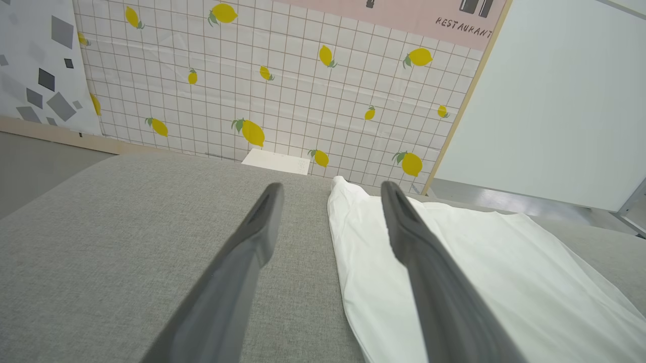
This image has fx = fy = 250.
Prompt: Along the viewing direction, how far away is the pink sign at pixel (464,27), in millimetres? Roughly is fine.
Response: 675 millimetres

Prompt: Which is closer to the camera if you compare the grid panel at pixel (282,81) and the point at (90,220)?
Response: the point at (90,220)

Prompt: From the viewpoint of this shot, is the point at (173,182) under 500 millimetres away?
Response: yes

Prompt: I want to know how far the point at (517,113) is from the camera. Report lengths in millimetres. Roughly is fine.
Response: 937 millimetres

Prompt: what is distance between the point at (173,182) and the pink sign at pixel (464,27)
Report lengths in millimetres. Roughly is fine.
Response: 805 millimetres

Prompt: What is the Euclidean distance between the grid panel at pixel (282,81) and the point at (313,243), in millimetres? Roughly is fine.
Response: 629 millimetres

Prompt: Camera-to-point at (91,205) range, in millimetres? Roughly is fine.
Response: 266 millimetres

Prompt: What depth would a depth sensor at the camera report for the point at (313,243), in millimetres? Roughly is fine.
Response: 266 millimetres

